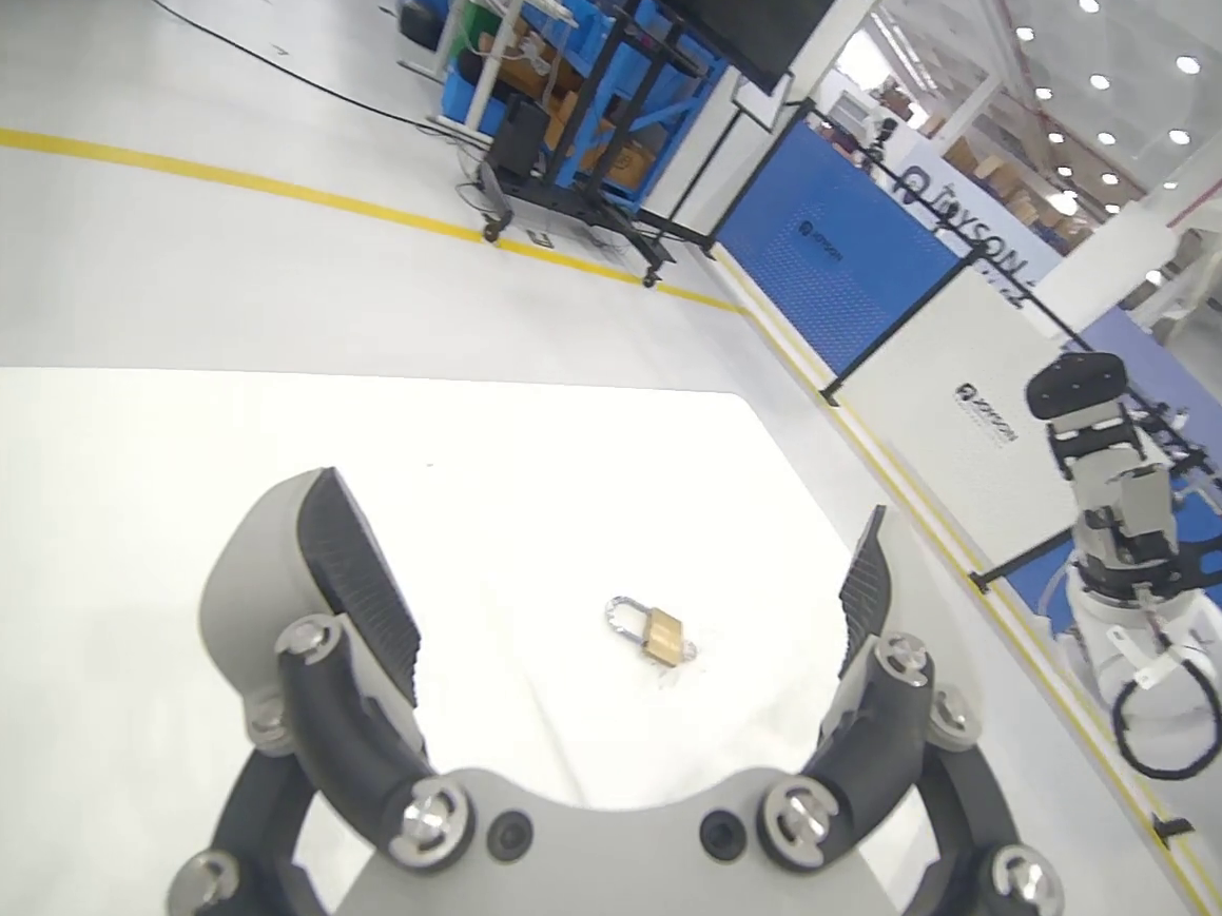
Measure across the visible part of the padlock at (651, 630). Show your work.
Real size ≈ 9.6 cm
Endpoints: (607, 605), (695, 656)
Apparent size = √((695 - 607)² + (656 - 605)²) = 102 px
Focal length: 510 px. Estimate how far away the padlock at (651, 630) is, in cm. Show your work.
Distance from the camera = focal length · real size / apparent size = 510 · 9.6 / 102 = 48.0 cm
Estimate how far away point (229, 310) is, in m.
1.243
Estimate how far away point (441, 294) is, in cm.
173.6
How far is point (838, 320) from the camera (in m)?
3.071
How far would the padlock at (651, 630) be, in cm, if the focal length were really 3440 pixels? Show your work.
Distance from the camera = focal length · real size / apparent size = 3440 · 9.6 / 102 = 323.8 cm
